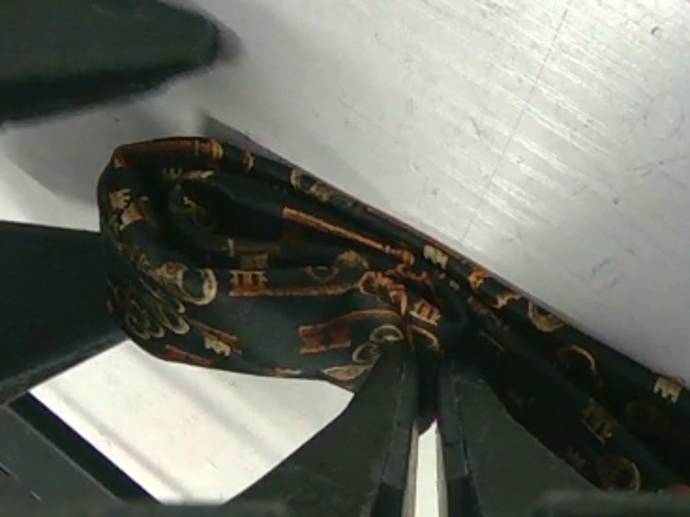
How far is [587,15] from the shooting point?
0.099 meters

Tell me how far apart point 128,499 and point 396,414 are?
23.6 centimetres

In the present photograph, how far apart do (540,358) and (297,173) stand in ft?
0.179

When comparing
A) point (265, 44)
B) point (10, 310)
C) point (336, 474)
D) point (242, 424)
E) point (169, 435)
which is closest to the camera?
point (336, 474)

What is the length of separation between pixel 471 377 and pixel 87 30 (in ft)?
0.260

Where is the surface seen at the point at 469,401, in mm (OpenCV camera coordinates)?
(17, 20, 111)

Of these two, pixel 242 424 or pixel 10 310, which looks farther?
pixel 242 424

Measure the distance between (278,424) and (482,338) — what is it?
0.093m

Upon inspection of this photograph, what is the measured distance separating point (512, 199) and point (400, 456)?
0.042m

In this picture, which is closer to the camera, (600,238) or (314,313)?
(600,238)

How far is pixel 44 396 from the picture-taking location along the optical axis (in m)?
0.316

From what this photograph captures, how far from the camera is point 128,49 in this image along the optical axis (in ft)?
0.426

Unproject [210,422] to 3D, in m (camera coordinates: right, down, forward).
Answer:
(-0.037, 0.047, 0.239)

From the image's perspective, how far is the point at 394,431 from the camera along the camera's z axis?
10.5cm

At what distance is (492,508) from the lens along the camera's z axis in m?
0.074

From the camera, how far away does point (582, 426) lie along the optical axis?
13.1 cm

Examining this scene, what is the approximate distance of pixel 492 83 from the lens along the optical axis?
4.46 inches

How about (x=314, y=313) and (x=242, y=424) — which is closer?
(x=314, y=313)

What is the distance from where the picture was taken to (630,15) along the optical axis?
95 millimetres

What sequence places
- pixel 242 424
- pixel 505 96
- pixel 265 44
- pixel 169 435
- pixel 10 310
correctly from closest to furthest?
pixel 505 96
pixel 265 44
pixel 10 310
pixel 242 424
pixel 169 435

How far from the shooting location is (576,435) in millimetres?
132

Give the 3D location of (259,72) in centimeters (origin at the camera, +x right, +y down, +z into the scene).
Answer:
(-1.4, -3.2, 14.2)

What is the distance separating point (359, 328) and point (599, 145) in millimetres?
56
